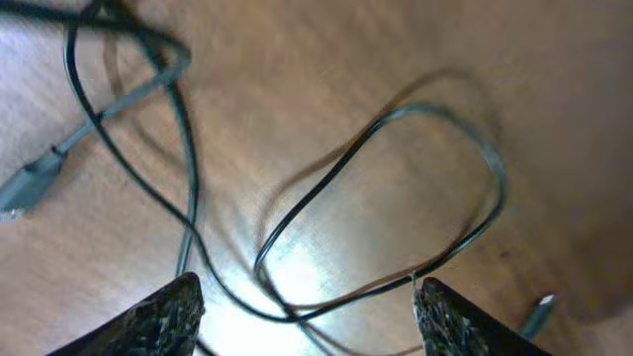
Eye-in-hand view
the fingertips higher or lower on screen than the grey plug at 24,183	lower
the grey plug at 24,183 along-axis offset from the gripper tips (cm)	6.0
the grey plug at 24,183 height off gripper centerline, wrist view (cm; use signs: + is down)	-0.6
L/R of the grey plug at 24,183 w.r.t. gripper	left
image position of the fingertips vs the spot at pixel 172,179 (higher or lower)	lower
